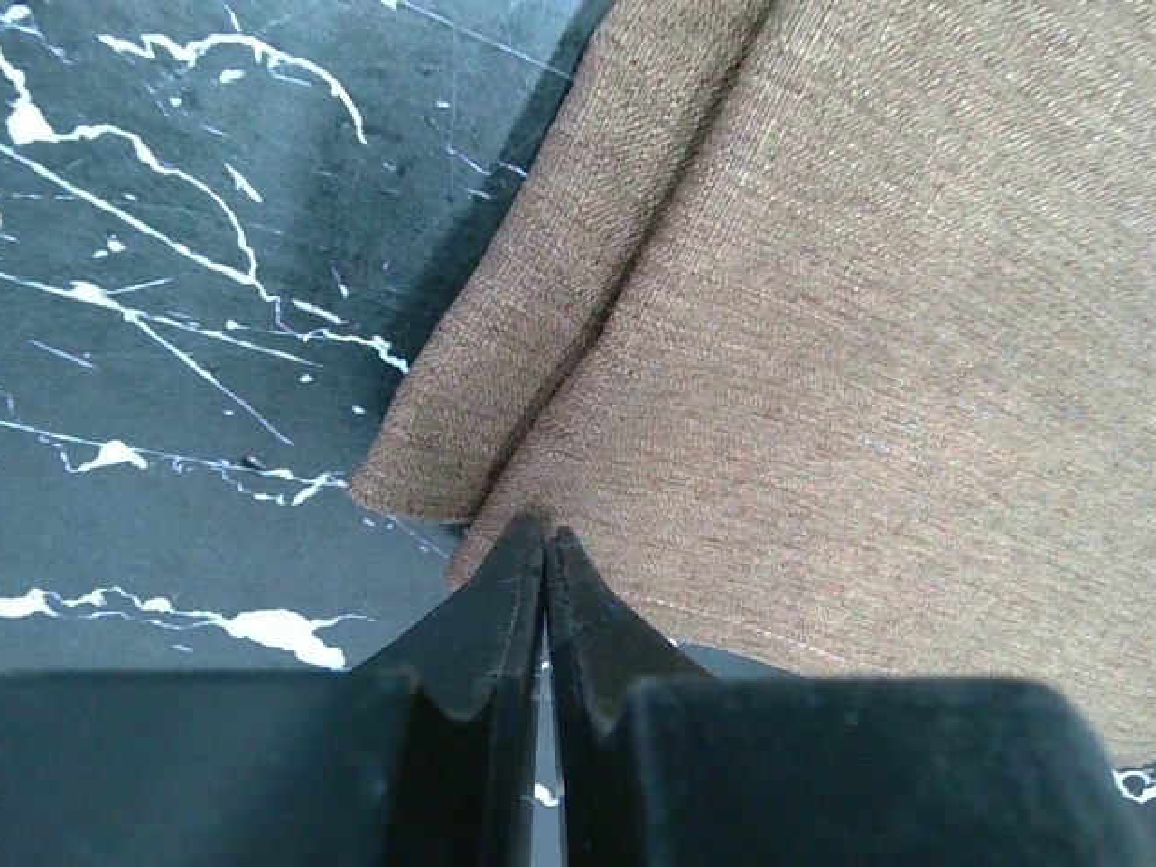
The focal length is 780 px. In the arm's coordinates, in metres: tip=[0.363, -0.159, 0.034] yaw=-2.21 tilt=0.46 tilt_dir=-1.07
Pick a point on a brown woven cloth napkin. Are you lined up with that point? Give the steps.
Brown woven cloth napkin: pixel (885, 338)
Where the gripper would land: (528, 492)
Gap right in the image ≈ 0.071 m
Gap up in the image ≈ 0.032 m
Image right, in the arm's axes = (cos(yaw), sin(yaw)) = (cos(-2.21), sin(-2.21)) = (-0.597, -0.803)
Image up, in the arm's axes = (-sin(yaw), cos(yaw)) = (0.803, -0.597)
Move = gap right × image right + gap up × image up = 0.071 × (-0.597, -0.803) + 0.032 × (0.803, -0.597) = (-0.017, -0.076) m
New position = tip + move = (0.363, -0.159) + (-0.017, -0.076) = (0.346, -0.235) m
Length of the move = √((-0.017)² + (-0.076)²) = 0.078 m
Lined up (within 0.02 m)? 0.078 ≥ 0.02, so no
